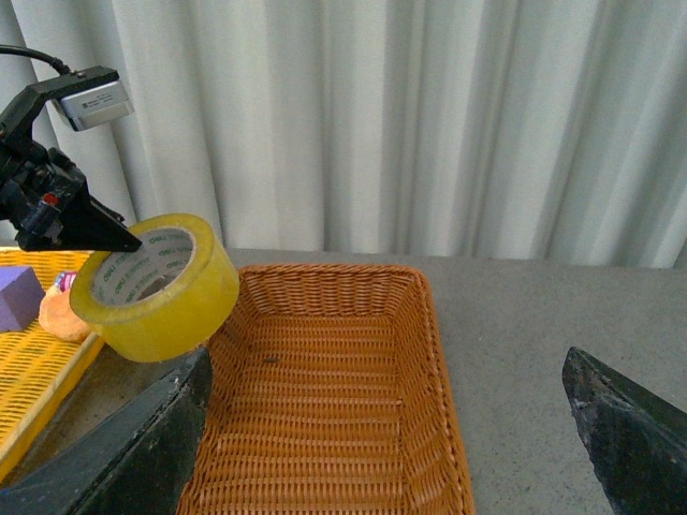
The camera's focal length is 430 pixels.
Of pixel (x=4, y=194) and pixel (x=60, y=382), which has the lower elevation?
Pixel (x=60, y=382)

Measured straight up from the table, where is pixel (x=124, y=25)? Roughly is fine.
34 cm

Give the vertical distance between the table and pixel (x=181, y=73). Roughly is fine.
28 cm

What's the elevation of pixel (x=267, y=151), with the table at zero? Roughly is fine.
17 cm

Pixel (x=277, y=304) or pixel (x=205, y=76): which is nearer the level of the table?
Pixel (x=277, y=304)

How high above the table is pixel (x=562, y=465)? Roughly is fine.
0 cm

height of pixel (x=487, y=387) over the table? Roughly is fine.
0 cm

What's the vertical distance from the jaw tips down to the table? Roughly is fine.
28 cm

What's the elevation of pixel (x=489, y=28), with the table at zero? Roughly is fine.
34 cm

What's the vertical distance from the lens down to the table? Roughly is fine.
35 cm

